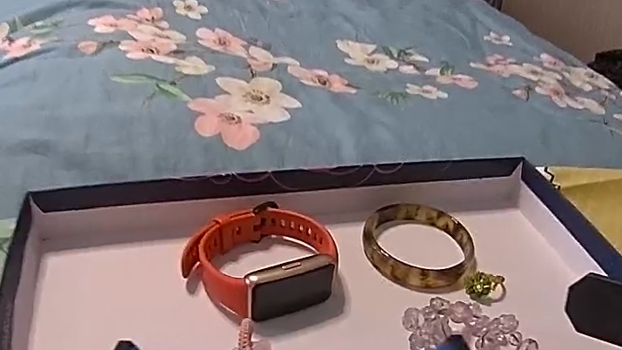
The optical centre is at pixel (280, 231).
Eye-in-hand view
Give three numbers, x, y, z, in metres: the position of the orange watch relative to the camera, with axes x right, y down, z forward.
[0.001, 0.034, 0.233]
